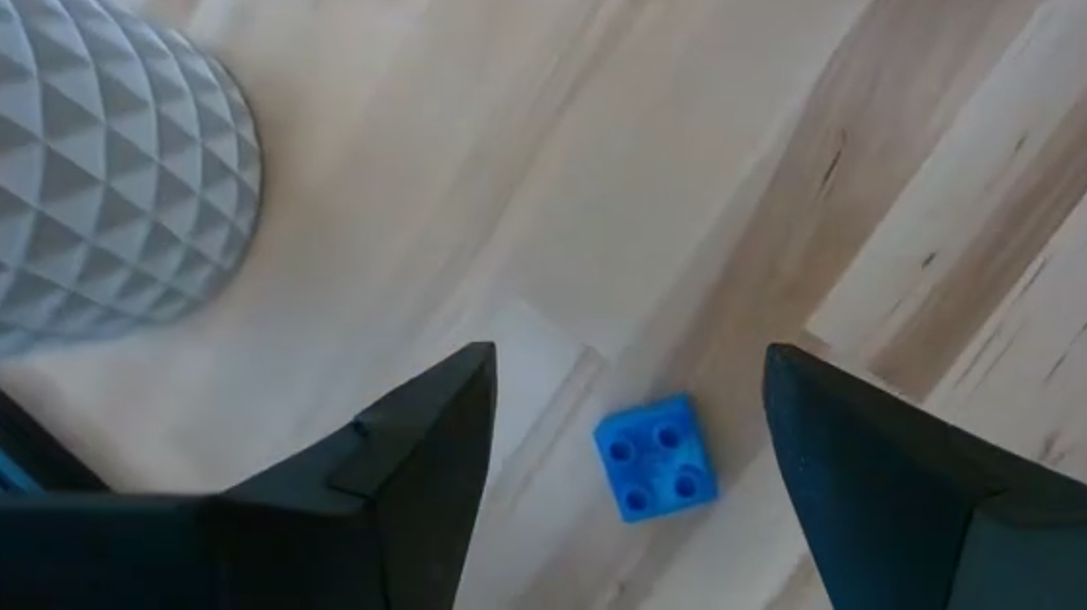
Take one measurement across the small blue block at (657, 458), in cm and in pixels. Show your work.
Physical size ≈ 3.2 cm
Edge pixels: (607, 474), (704, 444)
Size in pixels = √((704 - 607)² + (474 - 444)²) = 102 px
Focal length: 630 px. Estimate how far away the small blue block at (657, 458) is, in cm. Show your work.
Depth = focal length · physical size / size in pixels = 630 · 3.2 / 102 = 19.8 cm
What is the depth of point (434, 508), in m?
0.073
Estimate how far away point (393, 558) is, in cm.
6.2
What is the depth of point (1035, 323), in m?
0.191
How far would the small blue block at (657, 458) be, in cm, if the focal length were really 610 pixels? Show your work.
Depth = focal length · physical size / size in pixels = 610 · 3.2 / 102 = 19.1 cm
